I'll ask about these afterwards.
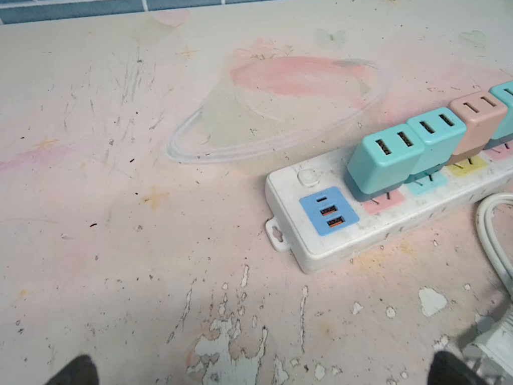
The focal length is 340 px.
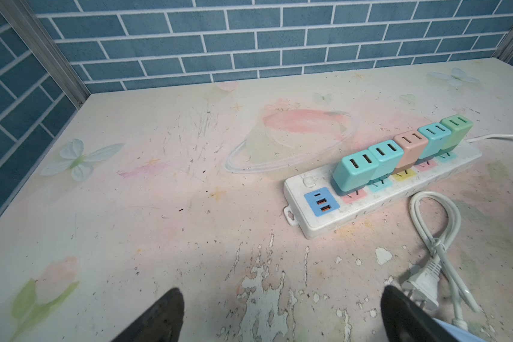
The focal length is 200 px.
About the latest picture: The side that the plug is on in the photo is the right.
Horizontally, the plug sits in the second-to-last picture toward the right.
